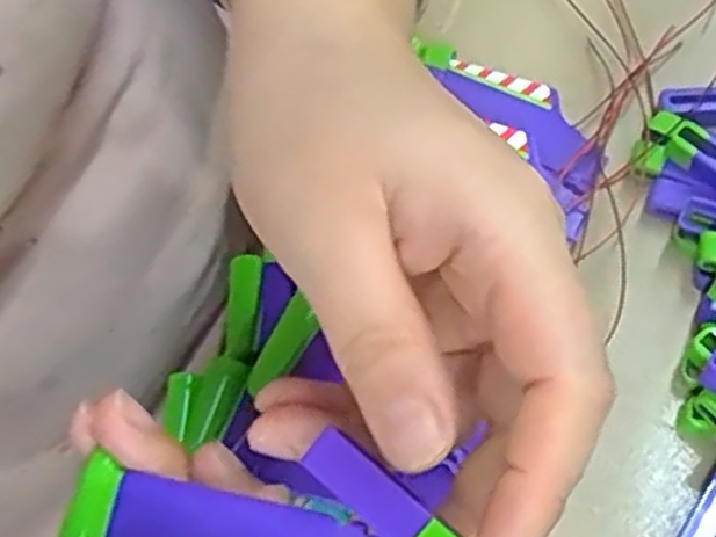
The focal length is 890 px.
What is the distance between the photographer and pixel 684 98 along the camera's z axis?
1.013 ft

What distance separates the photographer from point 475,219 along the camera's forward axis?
176 millimetres

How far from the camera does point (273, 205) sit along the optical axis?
0.627ft

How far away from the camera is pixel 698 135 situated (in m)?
0.290

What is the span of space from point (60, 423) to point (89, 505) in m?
0.119

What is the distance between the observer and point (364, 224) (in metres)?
0.184

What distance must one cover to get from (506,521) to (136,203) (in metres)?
0.203

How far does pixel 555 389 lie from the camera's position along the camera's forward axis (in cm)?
16.1

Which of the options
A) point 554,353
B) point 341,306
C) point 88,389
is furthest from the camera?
point 88,389

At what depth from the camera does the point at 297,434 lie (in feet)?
0.661

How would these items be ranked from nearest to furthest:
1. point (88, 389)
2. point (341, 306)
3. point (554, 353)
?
point (554, 353)
point (341, 306)
point (88, 389)

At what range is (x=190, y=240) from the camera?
1.124 feet

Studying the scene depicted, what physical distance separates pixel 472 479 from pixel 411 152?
0.072 meters

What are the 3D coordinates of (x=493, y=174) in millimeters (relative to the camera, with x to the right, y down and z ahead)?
(28, -19, 181)

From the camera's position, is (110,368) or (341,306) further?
(110,368)

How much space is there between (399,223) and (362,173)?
0.042ft

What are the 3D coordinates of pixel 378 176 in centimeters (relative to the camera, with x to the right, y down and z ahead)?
(0.5, -1.8, 18.3)

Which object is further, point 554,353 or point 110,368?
point 110,368

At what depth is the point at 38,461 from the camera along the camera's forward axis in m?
0.322

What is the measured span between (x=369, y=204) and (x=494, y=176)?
1.02 inches

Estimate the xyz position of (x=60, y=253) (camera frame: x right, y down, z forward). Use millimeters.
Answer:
(-92, -4, 311)

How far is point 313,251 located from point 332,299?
10 millimetres
